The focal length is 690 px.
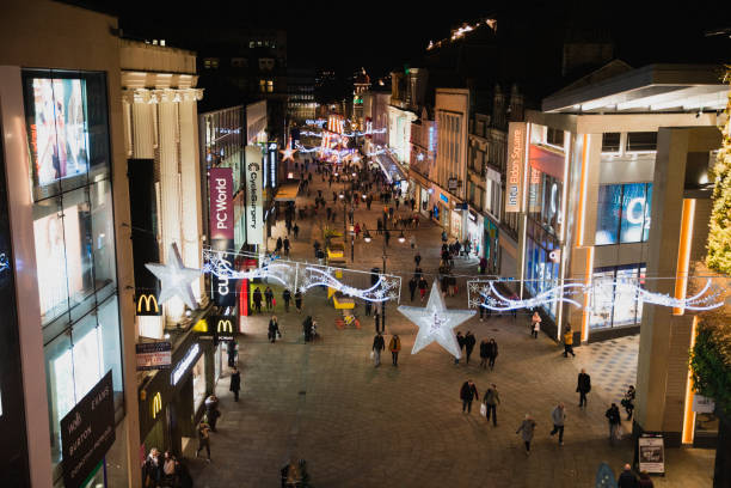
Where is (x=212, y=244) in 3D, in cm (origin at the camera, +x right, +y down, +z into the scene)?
(-482, 2, 2173)

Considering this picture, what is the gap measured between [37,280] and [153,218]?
480 centimetres

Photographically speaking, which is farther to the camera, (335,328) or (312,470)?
(335,328)

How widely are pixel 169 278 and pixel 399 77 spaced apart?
62.6m

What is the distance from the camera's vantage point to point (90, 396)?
36.1ft

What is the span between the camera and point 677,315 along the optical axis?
17.2m

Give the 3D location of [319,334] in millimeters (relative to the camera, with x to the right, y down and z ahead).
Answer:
(-1812, 3553, 27266)

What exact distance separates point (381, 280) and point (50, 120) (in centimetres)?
2105

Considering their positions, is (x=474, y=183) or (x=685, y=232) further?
(x=474, y=183)

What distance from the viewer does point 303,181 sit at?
7344cm

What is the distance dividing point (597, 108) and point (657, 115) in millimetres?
2119

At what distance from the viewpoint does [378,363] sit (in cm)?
2391

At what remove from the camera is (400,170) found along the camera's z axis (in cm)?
7006

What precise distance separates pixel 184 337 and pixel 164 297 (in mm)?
4117

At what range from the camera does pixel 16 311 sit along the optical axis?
8.70 metres

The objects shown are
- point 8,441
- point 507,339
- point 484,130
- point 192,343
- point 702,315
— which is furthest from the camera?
point 484,130

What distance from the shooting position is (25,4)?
9.03 m

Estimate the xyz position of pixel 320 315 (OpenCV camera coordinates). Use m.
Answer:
(-1.94, 3.08, 30.00)

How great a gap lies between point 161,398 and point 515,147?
63.7 ft

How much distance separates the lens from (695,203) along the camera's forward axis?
1684 centimetres

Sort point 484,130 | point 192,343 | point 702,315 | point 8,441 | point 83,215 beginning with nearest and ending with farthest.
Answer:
1. point 8,441
2. point 83,215
3. point 702,315
4. point 192,343
5. point 484,130

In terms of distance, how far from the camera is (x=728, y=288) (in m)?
15.4
